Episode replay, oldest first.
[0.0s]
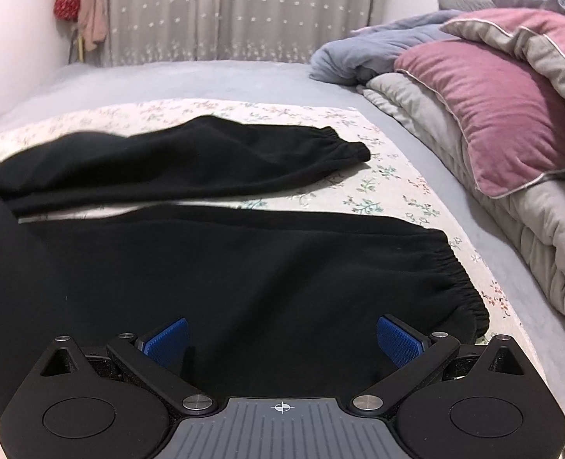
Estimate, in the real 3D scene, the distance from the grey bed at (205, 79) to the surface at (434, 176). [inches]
26.0
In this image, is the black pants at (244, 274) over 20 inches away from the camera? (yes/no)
No
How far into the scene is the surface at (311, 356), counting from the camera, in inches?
5.9
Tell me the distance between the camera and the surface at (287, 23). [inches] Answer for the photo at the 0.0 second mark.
68.2
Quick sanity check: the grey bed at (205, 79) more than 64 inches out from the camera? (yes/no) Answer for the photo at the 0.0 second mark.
No
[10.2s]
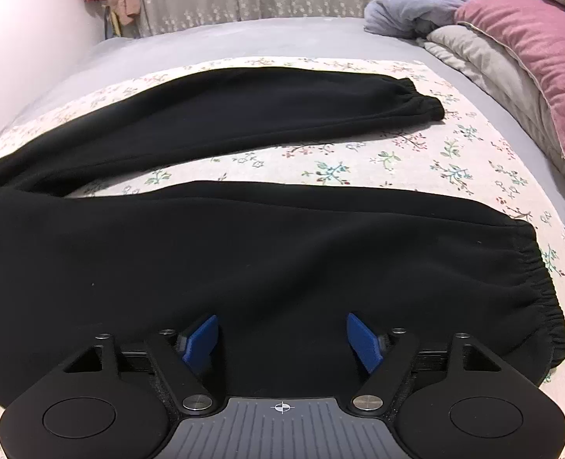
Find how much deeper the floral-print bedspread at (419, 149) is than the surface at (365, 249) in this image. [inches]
3.2
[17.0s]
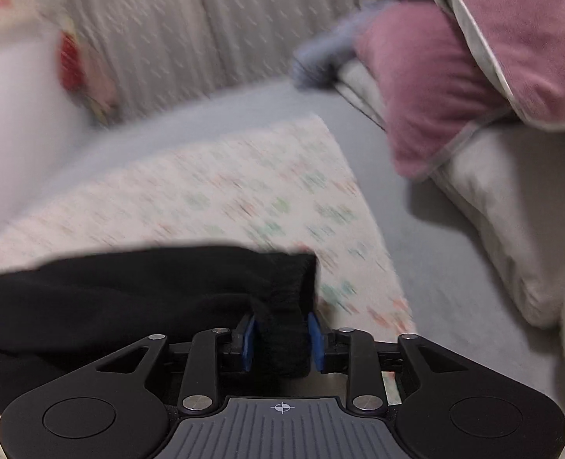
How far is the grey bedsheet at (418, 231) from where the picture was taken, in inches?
10.0
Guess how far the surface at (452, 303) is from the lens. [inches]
7.3
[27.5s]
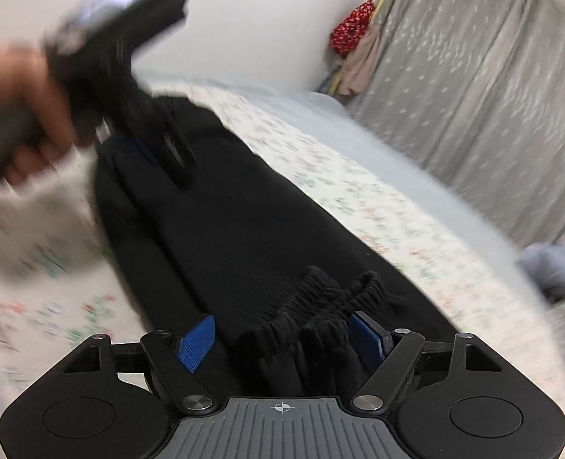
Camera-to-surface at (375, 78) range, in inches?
80.2
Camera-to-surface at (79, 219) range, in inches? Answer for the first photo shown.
8.4
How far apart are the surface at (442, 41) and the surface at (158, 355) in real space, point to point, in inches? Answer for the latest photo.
99.5
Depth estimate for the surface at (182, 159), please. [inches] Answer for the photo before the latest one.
22.9
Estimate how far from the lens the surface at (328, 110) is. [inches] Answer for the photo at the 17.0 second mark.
25.0
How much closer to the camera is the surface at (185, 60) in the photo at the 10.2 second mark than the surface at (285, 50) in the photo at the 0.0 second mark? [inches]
52.4
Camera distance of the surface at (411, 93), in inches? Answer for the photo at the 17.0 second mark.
8.7
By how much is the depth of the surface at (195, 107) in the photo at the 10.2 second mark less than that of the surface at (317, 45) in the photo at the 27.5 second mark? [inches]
63.5
